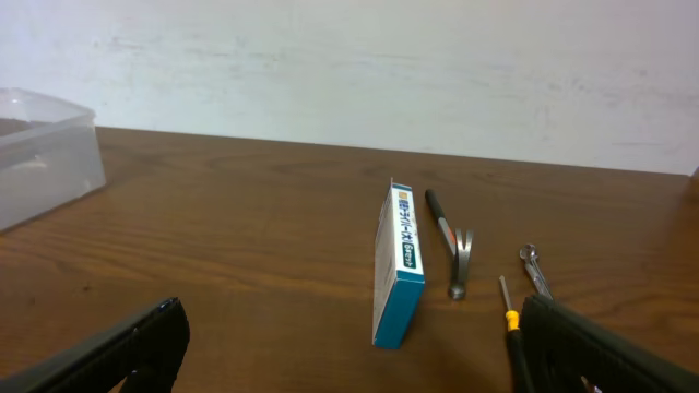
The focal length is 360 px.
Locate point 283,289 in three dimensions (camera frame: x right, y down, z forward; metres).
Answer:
(-0.058, 0.087, 0.324)

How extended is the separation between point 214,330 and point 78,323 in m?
0.108

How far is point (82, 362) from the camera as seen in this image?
0.060m

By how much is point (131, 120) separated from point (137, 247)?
36.1cm

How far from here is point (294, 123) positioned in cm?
60.4

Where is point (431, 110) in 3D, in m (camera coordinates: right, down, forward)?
(0.139, -0.137, 0.576)

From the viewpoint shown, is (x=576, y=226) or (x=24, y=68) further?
(x=24, y=68)

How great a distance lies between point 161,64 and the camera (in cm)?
57.0

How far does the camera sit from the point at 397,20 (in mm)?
514

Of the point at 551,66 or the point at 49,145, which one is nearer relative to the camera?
the point at 49,145

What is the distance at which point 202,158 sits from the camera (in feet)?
1.774

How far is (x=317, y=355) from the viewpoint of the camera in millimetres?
270

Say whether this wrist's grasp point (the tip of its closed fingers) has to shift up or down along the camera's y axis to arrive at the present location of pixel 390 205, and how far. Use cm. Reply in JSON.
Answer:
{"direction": "up", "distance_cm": 2.5}

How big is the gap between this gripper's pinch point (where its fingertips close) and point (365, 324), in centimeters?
21.5

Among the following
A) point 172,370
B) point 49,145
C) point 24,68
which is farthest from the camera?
point 24,68

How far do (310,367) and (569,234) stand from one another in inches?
13.80

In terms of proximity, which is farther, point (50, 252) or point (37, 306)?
point (50, 252)

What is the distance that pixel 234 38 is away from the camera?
0.543 meters

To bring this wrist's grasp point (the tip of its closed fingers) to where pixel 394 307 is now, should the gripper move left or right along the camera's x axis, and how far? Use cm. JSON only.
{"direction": "right", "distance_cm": 3.5}

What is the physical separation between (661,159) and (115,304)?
0.799 meters

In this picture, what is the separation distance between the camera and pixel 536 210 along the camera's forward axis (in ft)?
1.545

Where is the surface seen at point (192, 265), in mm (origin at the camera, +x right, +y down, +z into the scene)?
(-149, 69, 342)

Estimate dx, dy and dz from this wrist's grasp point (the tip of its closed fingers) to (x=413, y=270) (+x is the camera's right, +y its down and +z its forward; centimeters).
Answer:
(4.6, 1.7, 14.9)

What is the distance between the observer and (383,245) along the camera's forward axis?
32.0 cm

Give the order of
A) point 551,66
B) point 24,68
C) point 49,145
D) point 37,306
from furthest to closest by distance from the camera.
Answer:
1. point 24,68
2. point 551,66
3. point 49,145
4. point 37,306

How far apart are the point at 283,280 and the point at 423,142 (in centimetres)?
37.2

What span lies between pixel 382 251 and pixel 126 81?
1.769 feet
